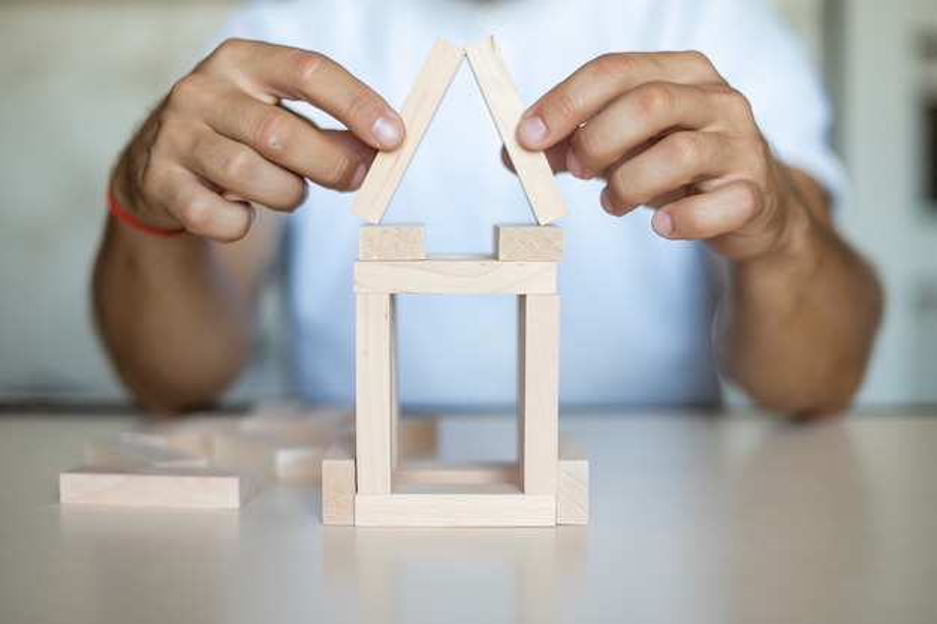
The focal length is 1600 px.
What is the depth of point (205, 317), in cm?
91.8
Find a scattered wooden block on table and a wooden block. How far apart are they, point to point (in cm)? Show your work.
Scattered wooden block on table: pixel (153, 487), depth ≈ 60.7 cm
Wooden block: pixel (455, 277), depth ≈ 57.5 cm
Gap in the image plane ≈ 14.0 cm
Depth gap = 60.7 - 57.5 = 3.2 cm
Straight-line distance = sqrt(gap in the image plane^2 + depth gap^2) = sqrt(14.0^2 + 3.2^2) = 14.4 cm
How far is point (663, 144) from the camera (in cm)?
60.9
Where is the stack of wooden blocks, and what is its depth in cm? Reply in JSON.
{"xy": [416, 273], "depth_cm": 57.6}
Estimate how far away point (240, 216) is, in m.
0.63
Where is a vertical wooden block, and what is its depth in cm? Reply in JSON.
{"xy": [373, 392], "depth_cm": 58.4}
